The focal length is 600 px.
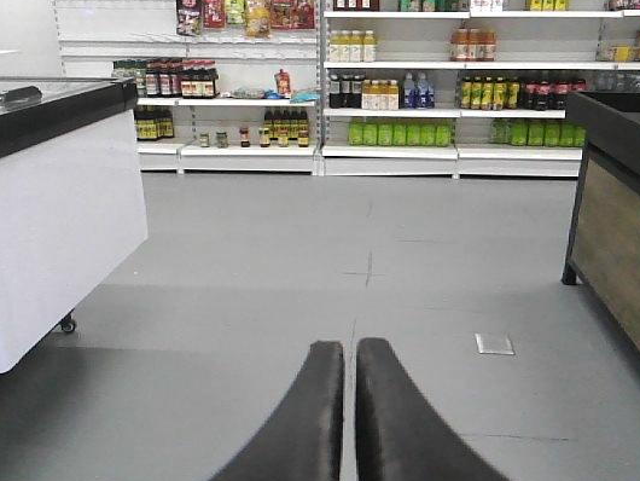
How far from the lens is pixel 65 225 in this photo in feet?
4.871

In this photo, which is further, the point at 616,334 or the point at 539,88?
the point at 539,88

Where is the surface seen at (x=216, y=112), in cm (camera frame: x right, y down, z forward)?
(-72.4, -89.6, 422.0)

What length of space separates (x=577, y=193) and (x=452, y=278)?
0.586m

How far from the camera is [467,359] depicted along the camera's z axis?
74.03 inches

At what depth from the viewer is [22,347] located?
4.358ft

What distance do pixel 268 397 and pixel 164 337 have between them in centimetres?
50.8

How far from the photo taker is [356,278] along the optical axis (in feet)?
8.073

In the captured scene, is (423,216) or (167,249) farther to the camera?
(423,216)

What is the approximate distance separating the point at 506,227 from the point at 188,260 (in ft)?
5.150

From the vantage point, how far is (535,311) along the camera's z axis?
2168 mm

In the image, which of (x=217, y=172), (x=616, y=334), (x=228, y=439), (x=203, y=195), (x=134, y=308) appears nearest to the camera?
(x=228, y=439)

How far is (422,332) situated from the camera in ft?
6.684

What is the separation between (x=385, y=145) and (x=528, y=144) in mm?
960

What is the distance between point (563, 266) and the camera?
254.2 cm

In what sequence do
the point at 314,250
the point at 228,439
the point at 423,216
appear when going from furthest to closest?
1. the point at 423,216
2. the point at 314,250
3. the point at 228,439

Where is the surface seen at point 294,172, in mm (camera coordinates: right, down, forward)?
(-176, -461, 4023)

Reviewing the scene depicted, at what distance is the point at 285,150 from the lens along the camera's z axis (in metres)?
3.998

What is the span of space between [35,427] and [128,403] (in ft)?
0.759

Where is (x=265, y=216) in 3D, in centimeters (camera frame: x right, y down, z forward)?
(-29.5, -12.7, 320.4)

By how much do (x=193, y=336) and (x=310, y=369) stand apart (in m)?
2.010

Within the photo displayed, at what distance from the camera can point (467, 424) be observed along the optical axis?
5.198 feet
